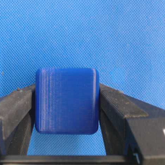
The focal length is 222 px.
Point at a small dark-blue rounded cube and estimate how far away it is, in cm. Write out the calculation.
Pixel: (67, 100)
Endpoints: (66, 134), (67, 68)
Size in pixels = √((67 − 66)² + (134 − 68)²) = 66 px
Real size ≈ 3.9 cm
Depth = focal length × real size ÷ size in pixels = 222 × 3.9 ÷ 66 = 13.1 cm
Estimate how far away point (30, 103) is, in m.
0.131
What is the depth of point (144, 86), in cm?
17.3
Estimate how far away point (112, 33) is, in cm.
17.0
